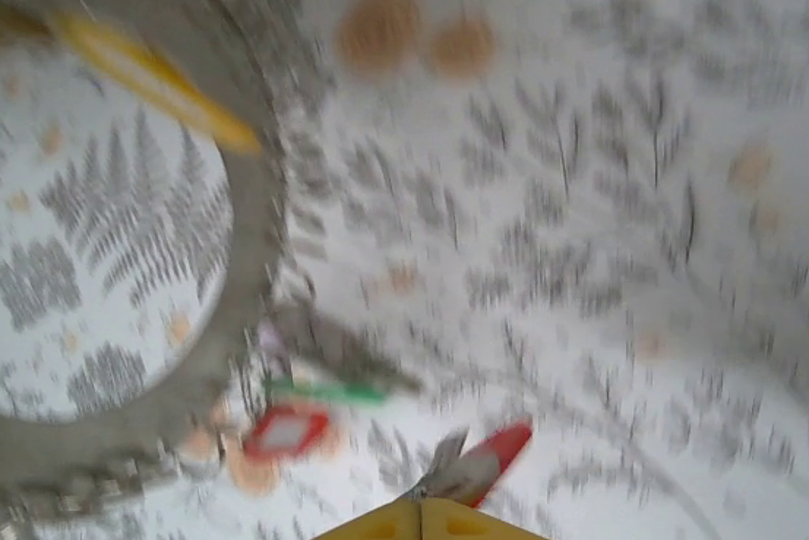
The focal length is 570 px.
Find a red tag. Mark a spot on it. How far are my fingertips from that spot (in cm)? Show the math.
Where the fingertips would meet: pixel (419, 527), depth ≈ 9.3 cm
Red tag: pixel (288, 430), depth ≈ 25.1 cm
Forward = object depth - fingertip depth = 25.1 - 9.3 = 15.8 cm
Right of the fingertips ≈ -5.5 cm
Down from the fingertips ≈ 1.8 cm
Straight-line distance = √(forward² + right² + down²) = √(15.8² + (-5.5)² + 1.8²) = 16.8 cm
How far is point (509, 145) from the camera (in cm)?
22.3
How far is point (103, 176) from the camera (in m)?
0.312
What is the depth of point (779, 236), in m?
0.185
